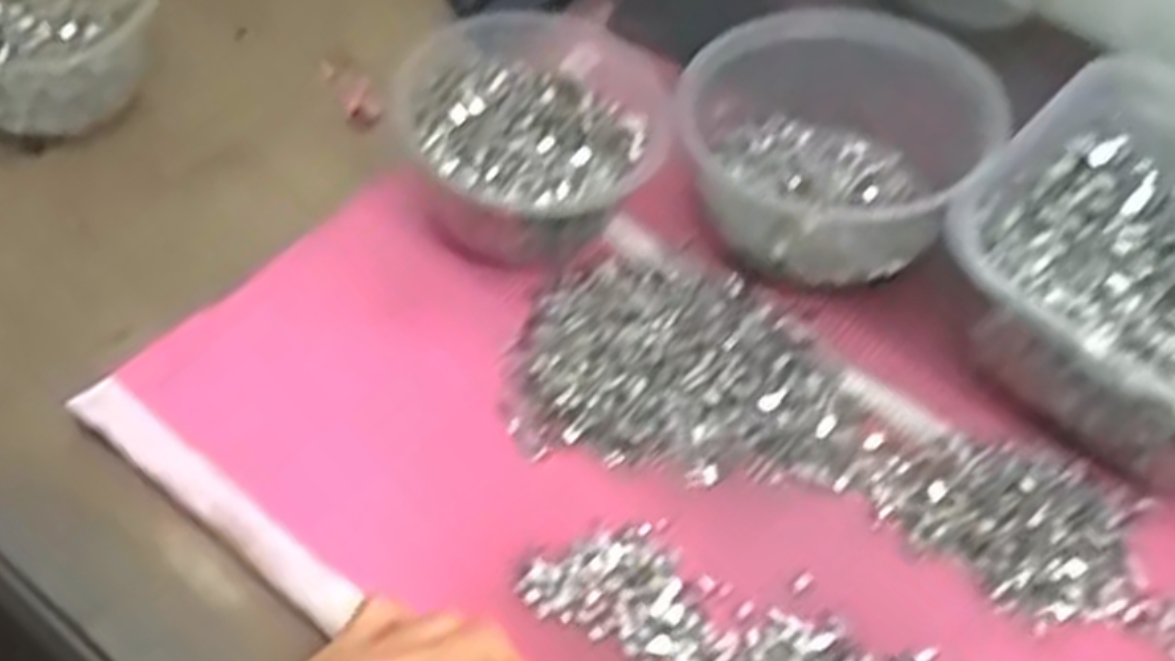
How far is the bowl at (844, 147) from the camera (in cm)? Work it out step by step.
Edges: (675, 125), (1012, 125)
Actual span ≈ 15.0 cm
Span in the image = 1012 − 675 = 337 px
Focal length ≈ 1270 px
Distance = focal length × actual span ÷ span in the image = 1270 × 15.0 ÷ 337 = 56.5 cm
